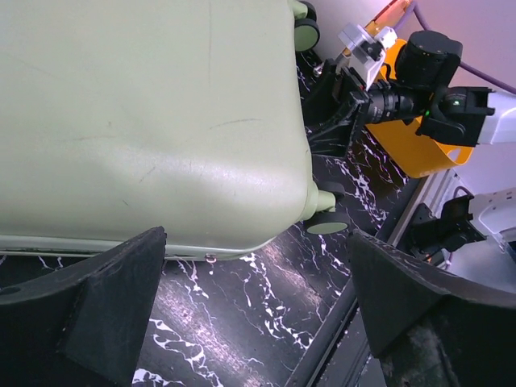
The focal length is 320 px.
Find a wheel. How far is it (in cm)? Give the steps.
Location: (307, 35)
Edge pixels: (307, 18), (307, 50)
Size in the image = 50 - 18 = 32 px
Physical size ≈ 4.7 cm
Distance from the camera = focal length * physical size / size in the image = 320 * 4.7 / 32 = 47.0 cm
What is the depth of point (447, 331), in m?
0.071
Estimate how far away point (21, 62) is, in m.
0.212
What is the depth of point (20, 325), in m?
0.060
